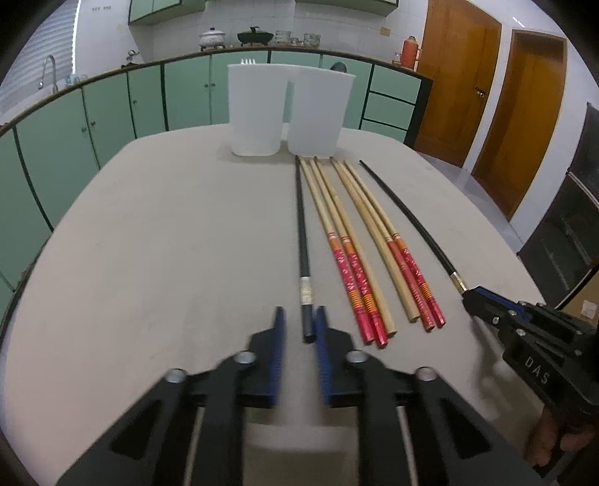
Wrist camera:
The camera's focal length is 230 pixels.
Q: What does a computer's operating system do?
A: An operating system manages the computer's hardware and lets other programs run on it.
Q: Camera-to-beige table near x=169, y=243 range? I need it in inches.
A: 6.3 inches
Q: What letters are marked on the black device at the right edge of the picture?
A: DAS
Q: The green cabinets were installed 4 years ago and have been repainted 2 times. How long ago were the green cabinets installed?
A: The green cabinets were installed 4 years ago.
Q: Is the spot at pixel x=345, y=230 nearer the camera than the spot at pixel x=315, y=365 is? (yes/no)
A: no
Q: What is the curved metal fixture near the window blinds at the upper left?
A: Faucet
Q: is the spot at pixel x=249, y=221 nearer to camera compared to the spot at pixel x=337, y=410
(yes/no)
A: no
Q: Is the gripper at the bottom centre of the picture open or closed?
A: The gripper at the bottom centre is open, with a gap between its two fingers.
